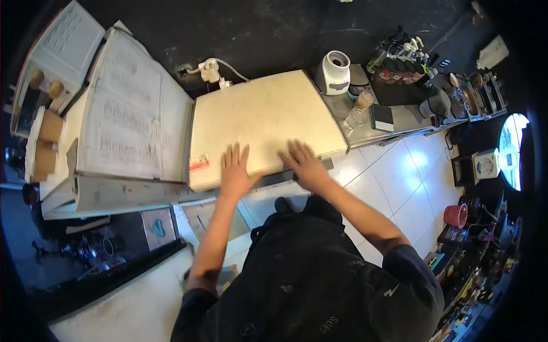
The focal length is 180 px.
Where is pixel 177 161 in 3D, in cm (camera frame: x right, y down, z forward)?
(-32.9, -2.4, 59.5)

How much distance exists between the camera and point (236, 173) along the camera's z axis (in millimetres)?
508

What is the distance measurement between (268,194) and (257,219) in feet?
0.799

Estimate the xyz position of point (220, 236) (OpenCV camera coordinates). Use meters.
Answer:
(-0.118, 0.182, 0.427)

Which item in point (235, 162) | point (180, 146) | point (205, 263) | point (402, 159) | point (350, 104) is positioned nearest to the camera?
point (205, 263)

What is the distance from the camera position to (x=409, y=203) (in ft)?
4.520

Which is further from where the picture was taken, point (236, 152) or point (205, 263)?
point (236, 152)

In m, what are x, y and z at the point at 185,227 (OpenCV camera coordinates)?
(-0.749, 0.564, 1.458)

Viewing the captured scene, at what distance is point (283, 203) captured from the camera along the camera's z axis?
1.389 meters

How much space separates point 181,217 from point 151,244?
57.5 cm

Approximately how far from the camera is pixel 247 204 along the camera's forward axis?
4.775ft

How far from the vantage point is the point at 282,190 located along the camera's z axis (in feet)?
4.759

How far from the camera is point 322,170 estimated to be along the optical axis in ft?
1.558

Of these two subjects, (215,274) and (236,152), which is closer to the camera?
(215,274)

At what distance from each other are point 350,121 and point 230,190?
1.974 ft

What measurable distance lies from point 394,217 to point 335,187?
151.7cm

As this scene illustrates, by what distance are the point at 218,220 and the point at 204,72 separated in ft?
1.841

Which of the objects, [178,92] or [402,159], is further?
[402,159]

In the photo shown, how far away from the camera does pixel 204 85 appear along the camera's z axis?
76.0cm

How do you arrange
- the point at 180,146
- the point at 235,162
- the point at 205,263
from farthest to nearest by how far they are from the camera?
the point at 180,146
the point at 235,162
the point at 205,263

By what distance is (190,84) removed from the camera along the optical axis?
73.1 centimetres

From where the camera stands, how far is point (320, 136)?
0.535m

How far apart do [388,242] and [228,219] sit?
41.5 cm
